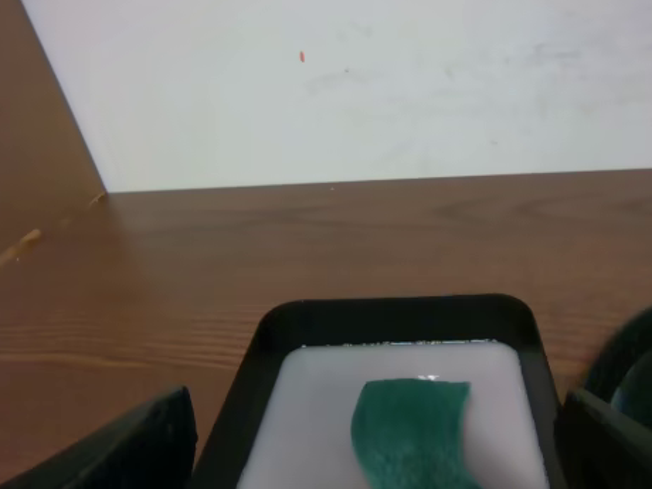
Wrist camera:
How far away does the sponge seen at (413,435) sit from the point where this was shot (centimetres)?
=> About 24.2 cm from the camera.
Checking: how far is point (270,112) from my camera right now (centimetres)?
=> Point (270,112) sits about 60.9 cm away.
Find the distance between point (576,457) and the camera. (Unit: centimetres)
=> Somewhere near 9.1 cm.
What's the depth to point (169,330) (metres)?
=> Estimated at 0.414 m.
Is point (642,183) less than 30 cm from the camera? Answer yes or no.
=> No.
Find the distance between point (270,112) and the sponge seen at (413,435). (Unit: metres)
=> They're about 0.473 m apart.
